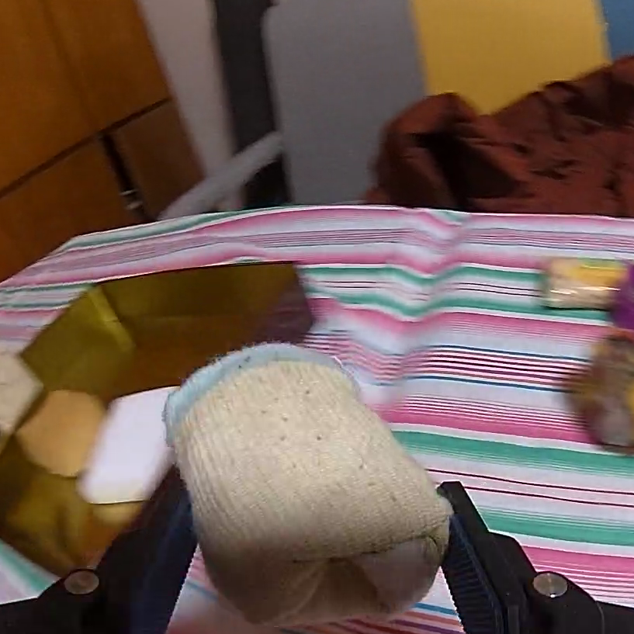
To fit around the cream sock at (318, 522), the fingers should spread 5 cm.
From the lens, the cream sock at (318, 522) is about 9 cm away.
